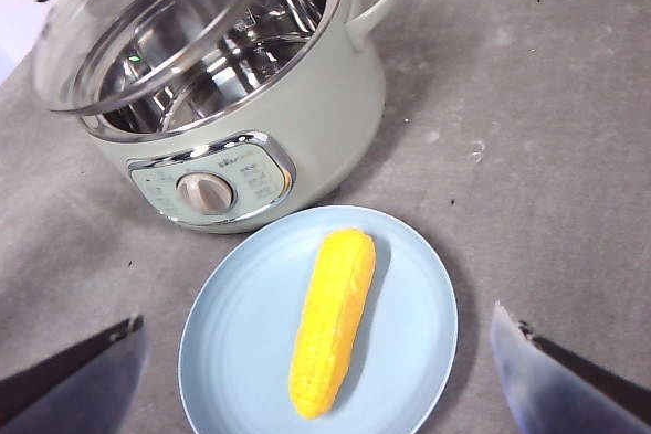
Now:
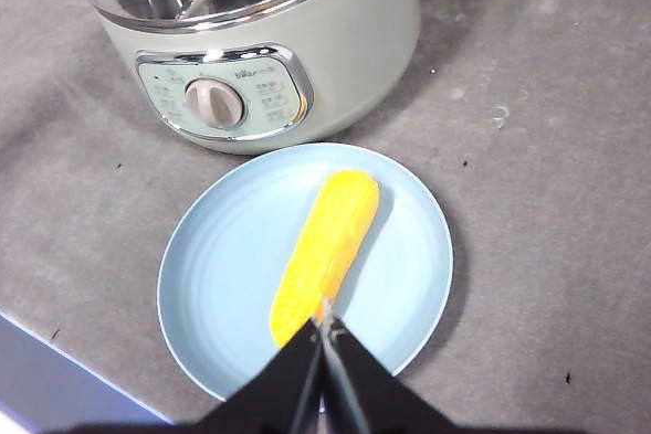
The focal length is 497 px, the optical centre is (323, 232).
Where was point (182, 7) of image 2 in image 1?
[164, 110]
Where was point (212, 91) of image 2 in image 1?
[200, 183]
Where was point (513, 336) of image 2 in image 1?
hidden
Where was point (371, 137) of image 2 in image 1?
[360, 192]
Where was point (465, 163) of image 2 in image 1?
[453, 201]
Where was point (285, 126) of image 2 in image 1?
[274, 200]
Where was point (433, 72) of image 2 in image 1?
[407, 121]
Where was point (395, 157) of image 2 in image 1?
[384, 208]
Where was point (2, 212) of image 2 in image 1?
[28, 328]
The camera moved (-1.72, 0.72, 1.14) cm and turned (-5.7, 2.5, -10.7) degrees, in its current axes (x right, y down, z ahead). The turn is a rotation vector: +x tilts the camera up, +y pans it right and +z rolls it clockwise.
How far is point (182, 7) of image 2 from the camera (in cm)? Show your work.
Same point in image 1: (164, 110)
Lens distortion: small
Corrected for the turn = (164, 110) rotated by (5.7, -2.5, 10.7) degrees = (166, 23)
Shift in x = 166 - 182 = -16 px
Pixels from centre = 166 - 323 = -157 px
Depth = (focal length · move right - pixels from centre · move ahead) / shift = (497 · (-1.72) - (-157) · 1.14) / (-16) = (-854.84 - (-178.98)) / (-16) = -675.86 / (-16) = 42.2 cm
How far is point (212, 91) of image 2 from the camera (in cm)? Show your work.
Same point in image 1: (200, 183)
Lens distortion: small
Corrected for the turn = (200, 183) rotated by (5.7, -2.5, 10.7) degrees = (191, 107)
Shift in x = 191 - 212 = -21 px
Pixels from centre = 191 - 323 = -132 px
Depth = (focal length · move right - pixels from centre · move ahead) / shift = (497 · (-1.72) - (-132) · 1.14) / (-21) = (-854.84 - (-150.48)) / (-21) = -704.36 / (-21) = 33.5 cm
